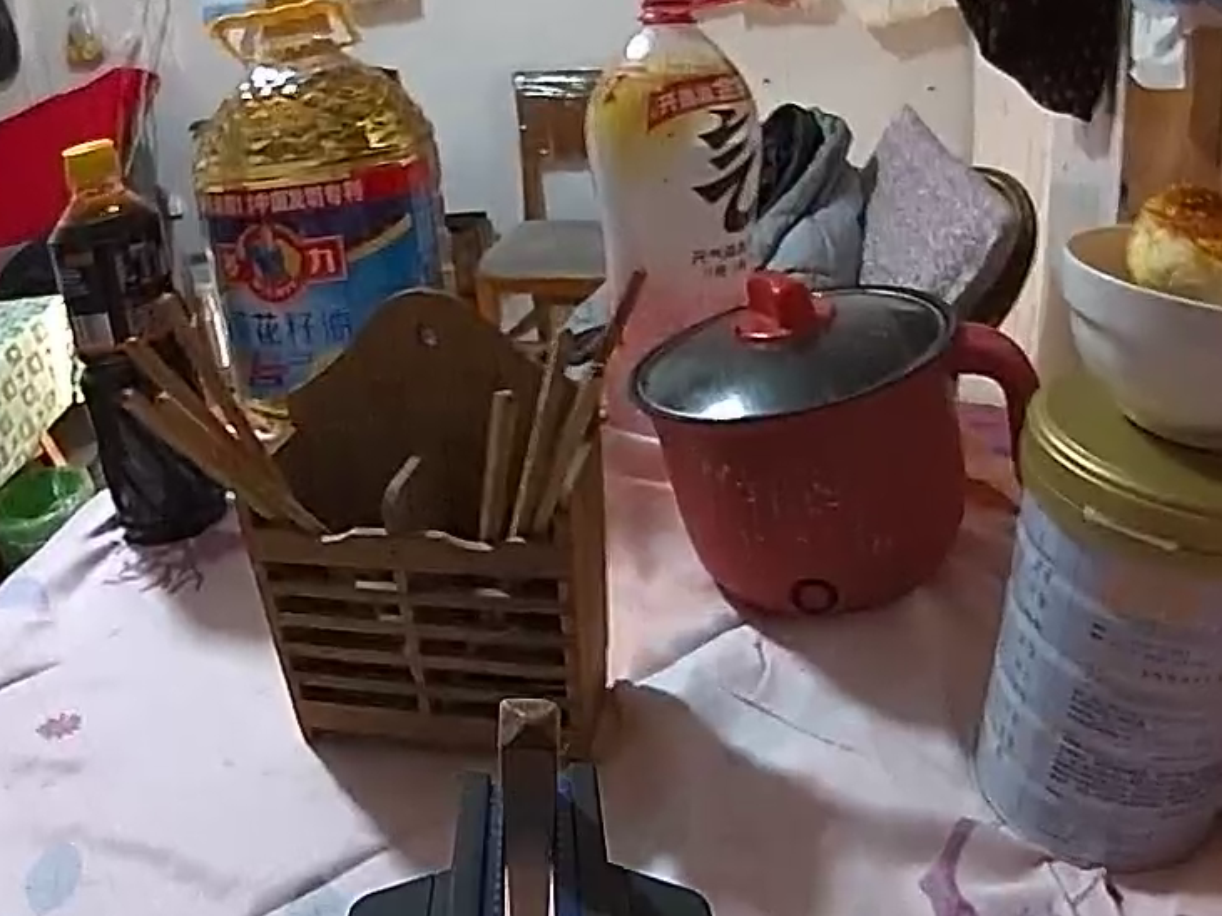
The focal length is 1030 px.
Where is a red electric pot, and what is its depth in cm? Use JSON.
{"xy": [808, 443], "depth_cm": 45.5}
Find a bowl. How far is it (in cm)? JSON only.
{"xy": [1209, 335], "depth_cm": 26.9}
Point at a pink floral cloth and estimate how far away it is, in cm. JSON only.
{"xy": [131, 844], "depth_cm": 43.3}
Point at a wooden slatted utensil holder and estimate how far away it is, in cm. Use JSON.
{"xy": [440, 560], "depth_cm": 41.5}
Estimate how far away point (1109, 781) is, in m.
0.35
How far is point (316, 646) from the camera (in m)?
0.46
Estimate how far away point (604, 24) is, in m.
2.36
